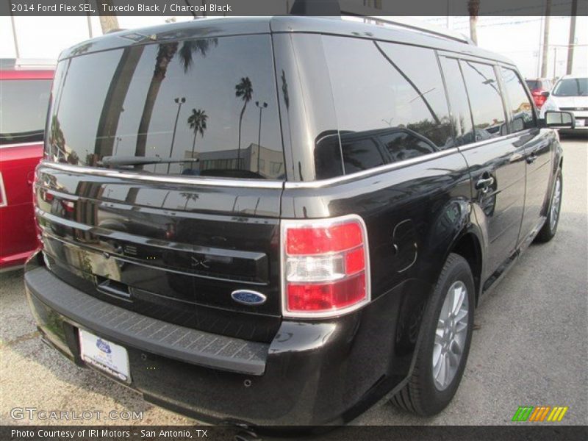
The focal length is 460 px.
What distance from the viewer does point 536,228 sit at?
4.30 meters

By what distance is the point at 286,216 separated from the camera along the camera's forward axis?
5.27ft

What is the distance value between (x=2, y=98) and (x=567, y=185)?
812 cm

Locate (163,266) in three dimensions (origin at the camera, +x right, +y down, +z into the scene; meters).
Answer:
(-0.53, 0.19, 1.88)

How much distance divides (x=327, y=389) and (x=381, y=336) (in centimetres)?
32

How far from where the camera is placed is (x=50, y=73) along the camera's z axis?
4391 mm

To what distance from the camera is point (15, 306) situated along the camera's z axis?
12.6 ft

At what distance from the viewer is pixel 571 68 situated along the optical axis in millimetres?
32938

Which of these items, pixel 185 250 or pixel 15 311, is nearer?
pixel 185 250

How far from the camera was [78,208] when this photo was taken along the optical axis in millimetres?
2164

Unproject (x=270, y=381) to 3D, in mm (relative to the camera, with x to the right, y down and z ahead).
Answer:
(-84, 567, 1635)

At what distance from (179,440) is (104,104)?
1684 millimetres

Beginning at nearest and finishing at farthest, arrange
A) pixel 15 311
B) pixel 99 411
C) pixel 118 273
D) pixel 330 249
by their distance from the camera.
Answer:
pixel 330 249 < pixel 118 273 < pixel 99 411 < pixel 15 311

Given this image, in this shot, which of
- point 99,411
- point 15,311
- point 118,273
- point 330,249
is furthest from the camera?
point 15,311

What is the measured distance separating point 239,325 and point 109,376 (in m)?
0.76

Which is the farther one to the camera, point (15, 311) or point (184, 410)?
point (15, 311)

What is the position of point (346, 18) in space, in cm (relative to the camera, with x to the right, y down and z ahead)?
(23, -88, 203)

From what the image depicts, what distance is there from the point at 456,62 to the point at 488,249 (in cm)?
115

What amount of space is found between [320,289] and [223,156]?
0.62 metres

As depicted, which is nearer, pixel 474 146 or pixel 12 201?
pixel 474 146

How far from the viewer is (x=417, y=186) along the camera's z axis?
6.81ft

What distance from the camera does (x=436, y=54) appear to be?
8.43 ft

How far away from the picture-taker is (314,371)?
63.7 inches
